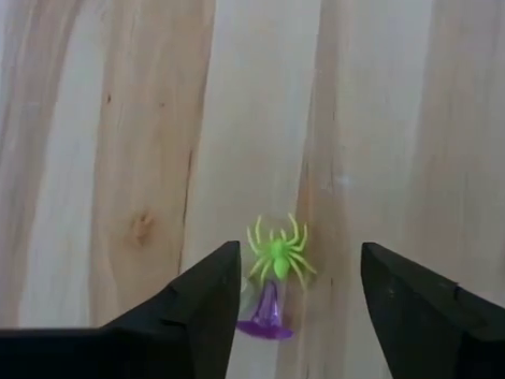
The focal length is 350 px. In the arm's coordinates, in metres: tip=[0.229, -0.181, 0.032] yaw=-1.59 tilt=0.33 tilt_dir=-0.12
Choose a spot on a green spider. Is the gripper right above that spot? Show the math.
Green spider: at (278, 252)
Spot straight below the gripper: (292, 240)
Error right in the picture: about -0.005 m
Error up in the picture: about -0.005 m
Picture right, in the arm's axes = (cos(yaw), sin(yaw)) = (cos(-1.59), sin(-1.59)) = (-0.019, -1.000)
Picture up, in the arm's axes = (-sin(yaw), cos(yaw)) = (1.000, -0.019)
Move = error right * picture right + error up * picture up = -0.005 * (-0.019, -1.000) + (-0.005) * (1.000, -0.019) = (-0.005, 0.005) m
Target = tip + move = (0.229, -0.181) + (-0.005, 0.005) = (0.224, -0.176) m
Length of the move = sqrt((-0.005)^2 + 0.005^2) = 0.007 m
Lined up (within 0.02 m)? 0.007 < 0.02, so yes
